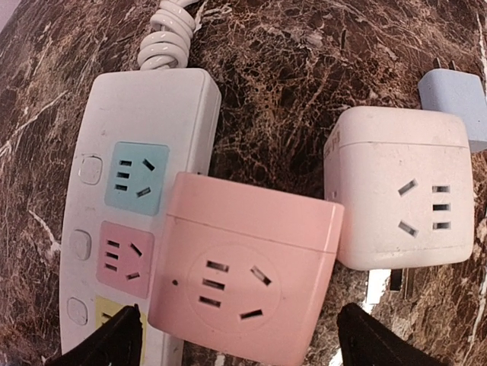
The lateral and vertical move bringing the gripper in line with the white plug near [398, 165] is 0.051 m right and 0.062 m up.
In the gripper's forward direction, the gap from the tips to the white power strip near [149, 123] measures 0.063 m.
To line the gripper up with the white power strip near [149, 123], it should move 0.047 m left and 0.064 m up.
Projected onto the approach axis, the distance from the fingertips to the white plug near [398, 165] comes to 0.009 m.
